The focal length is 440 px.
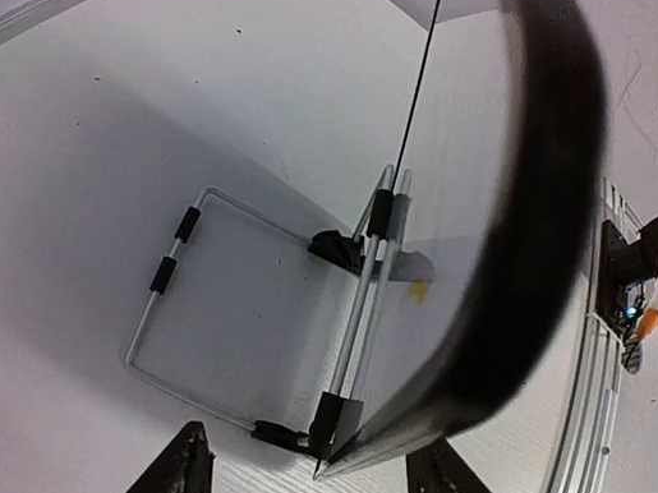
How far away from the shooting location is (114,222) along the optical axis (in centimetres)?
29.4

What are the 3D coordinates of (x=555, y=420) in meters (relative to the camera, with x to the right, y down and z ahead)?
(0.256, 0.200, 0.423)

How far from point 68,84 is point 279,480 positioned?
363mm

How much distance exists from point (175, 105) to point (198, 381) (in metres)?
0.236

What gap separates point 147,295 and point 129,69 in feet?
0.701

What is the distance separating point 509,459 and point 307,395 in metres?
0.228

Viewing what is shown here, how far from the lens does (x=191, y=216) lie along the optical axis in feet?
1.049

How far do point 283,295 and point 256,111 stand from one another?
18.0 cm

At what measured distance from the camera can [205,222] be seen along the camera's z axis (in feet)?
1.080

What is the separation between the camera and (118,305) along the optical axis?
0.274 m

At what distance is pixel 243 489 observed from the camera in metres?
0.265

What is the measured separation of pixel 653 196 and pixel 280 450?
2.501 ft

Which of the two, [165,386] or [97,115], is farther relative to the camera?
[97,115]

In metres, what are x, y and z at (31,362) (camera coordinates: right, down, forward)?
(-0.192, 0.079, 0.231)

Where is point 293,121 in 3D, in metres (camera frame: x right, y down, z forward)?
(-0.035, -0.121, 0.411)

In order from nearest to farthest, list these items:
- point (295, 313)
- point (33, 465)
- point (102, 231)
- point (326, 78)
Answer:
point (33, 465) < point (102, 231) < point (295, 313) < point (326, 78)

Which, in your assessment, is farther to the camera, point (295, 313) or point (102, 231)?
point (295, 313)

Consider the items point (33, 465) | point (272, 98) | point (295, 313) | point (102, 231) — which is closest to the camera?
point (33, 465)

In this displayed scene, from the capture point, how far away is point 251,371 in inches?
11.89

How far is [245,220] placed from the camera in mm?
347

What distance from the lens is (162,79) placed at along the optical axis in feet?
1.183

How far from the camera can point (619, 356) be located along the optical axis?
513mm

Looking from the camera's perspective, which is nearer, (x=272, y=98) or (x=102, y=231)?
(x=102, y=231)
